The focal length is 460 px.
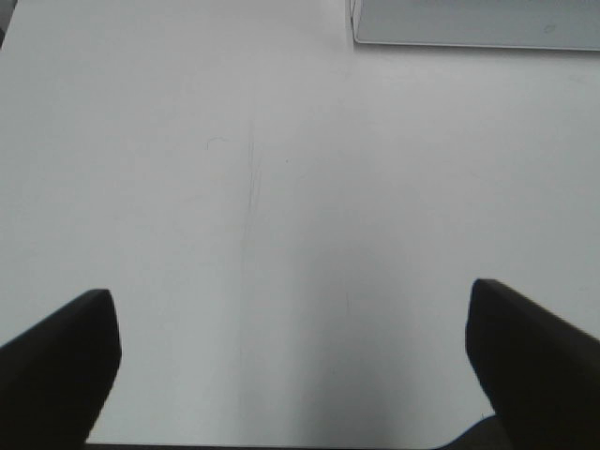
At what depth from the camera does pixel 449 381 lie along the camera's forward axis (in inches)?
12.53

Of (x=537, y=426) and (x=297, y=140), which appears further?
(x=297, y=140)

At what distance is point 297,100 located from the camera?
0.408m

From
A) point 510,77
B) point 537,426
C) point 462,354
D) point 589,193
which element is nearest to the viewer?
point 537,426

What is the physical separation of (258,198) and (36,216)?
0.570 feet

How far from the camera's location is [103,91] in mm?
412

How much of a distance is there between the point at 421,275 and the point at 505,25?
0.230 meters

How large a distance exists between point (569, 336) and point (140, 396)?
29.3 cm

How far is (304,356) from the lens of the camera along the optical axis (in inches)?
12.77

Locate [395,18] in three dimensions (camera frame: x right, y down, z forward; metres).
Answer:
(0.082, -0.157, 0.394)

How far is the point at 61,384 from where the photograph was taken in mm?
93

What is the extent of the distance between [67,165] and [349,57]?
0.857ft

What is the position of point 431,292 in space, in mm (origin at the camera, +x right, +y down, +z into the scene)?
(98, 65, 343)

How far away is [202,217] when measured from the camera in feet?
1.201

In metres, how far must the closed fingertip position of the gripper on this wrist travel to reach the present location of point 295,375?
0.216

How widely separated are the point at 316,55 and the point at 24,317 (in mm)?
317

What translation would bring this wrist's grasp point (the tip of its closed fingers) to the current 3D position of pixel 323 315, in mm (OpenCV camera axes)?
(19, 49, 215)

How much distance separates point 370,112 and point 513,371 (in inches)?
12.73

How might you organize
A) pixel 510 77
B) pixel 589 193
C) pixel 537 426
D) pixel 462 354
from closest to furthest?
1. pixel 537 426
2. pixel 462 354
3. pixel 589 193
4. pixel 510 77

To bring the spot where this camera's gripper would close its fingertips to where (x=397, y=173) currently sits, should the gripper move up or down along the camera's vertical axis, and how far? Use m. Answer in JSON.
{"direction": "up", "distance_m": 0.057}

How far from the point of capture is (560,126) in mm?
395

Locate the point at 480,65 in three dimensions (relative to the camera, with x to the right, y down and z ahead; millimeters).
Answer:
(164, -125, 419)

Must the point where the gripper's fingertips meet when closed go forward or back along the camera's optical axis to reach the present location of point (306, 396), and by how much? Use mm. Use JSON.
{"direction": "forward", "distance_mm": 193}

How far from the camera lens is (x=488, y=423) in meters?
0.305

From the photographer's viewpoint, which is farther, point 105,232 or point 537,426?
point 105,232

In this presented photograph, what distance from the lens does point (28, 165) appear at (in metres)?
0.383

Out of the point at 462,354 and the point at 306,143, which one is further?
the point at 306,143
